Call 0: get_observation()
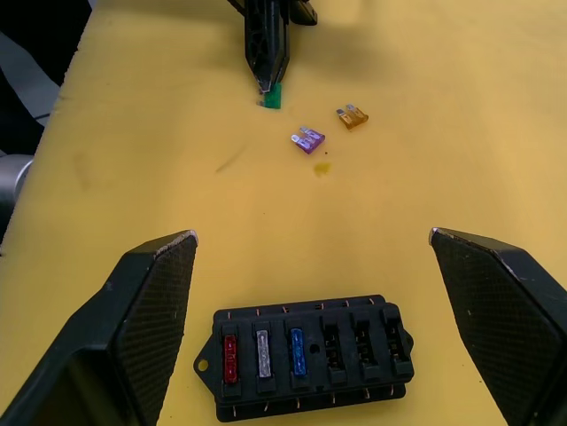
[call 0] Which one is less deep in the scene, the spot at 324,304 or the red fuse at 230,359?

red fuse at 230,359

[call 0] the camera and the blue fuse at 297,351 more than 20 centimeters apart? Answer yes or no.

No

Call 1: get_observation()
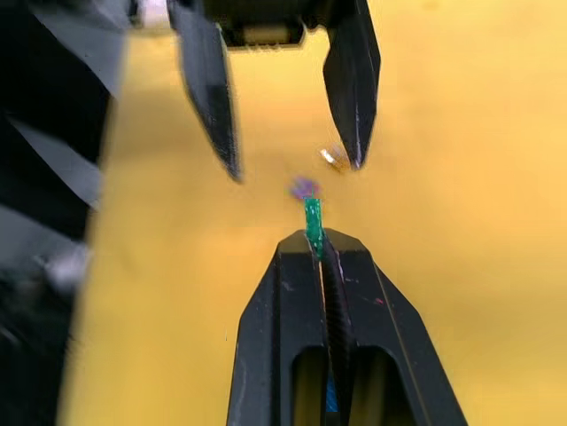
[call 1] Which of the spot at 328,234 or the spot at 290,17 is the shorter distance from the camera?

spot at 328,234

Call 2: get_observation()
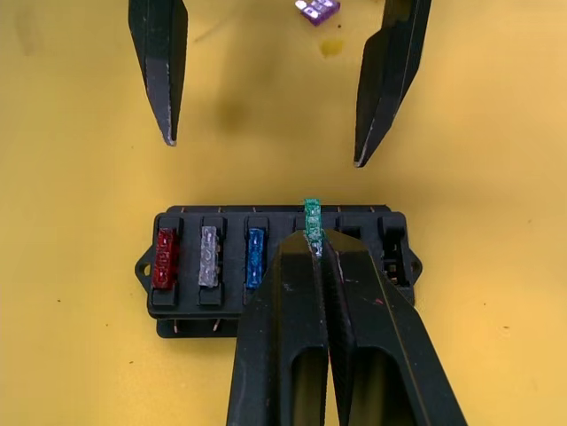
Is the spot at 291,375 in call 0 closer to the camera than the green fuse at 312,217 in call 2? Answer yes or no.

No

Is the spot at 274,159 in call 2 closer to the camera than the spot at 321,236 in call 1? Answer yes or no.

No

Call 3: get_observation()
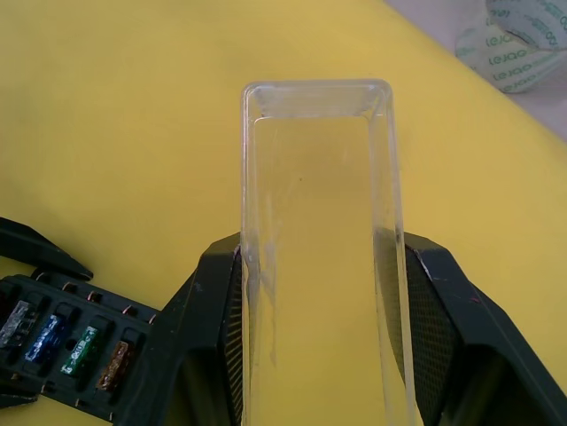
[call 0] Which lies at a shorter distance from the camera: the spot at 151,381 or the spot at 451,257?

spot at 151,381

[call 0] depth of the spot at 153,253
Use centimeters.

7.6

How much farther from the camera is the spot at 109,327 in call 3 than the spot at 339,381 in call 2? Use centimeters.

9.1

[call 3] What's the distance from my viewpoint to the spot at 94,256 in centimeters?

18.7

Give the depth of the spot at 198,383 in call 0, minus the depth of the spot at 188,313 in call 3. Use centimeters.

10.7

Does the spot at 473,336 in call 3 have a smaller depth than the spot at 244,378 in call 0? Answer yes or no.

Yes

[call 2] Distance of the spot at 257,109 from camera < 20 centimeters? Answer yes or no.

Yes

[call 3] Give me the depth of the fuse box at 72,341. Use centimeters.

15.5

